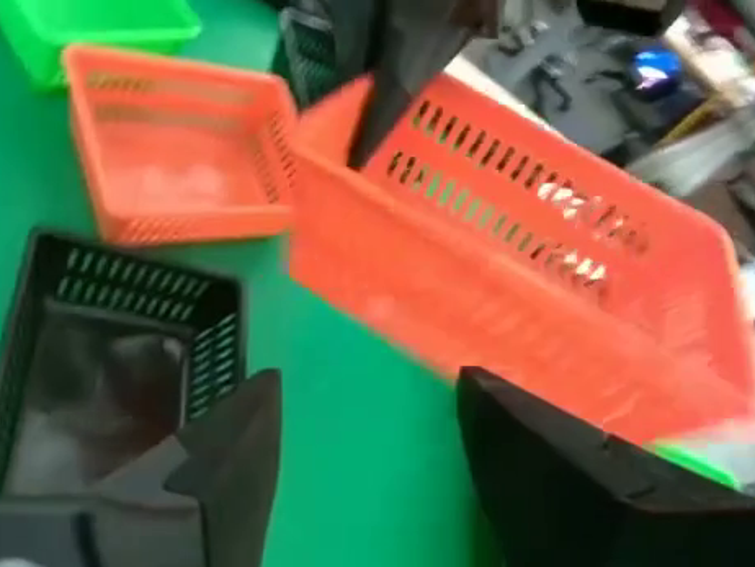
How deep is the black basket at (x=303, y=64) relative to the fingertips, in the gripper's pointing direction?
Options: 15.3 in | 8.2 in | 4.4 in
15.3 in
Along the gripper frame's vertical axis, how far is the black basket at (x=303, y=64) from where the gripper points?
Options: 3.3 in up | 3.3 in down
3.3 in up
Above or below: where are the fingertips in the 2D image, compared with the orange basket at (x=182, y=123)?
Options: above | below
below
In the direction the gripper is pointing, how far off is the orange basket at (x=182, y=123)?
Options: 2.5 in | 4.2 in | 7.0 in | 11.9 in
11.9 in
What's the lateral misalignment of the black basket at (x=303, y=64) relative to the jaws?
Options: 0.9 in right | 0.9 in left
0.9 in left
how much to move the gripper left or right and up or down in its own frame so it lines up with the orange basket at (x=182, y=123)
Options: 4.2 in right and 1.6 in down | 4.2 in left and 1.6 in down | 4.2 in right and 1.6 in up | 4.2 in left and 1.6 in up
4.2 in left and 1.6 in up
